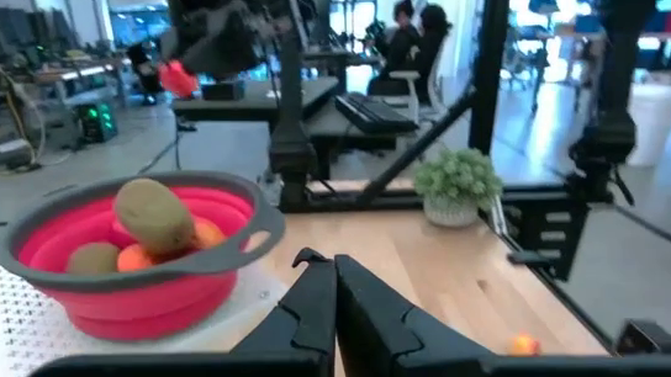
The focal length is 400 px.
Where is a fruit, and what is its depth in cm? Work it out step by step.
Pixel: (94, 258)
Endpoints: (69, 258), (116, 258)
Span in the image = 116 − 69 = 47 px
Actual span ≈ 3.6 cm
Depth = focal length × actual span ÷ span in the image = 400 × 3.6 ÷ 47 = 30.6 cm
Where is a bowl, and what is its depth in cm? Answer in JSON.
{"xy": [143, 304], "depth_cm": 25.9}
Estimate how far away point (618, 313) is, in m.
1.767
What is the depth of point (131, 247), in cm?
32.6
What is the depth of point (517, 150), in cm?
369.0
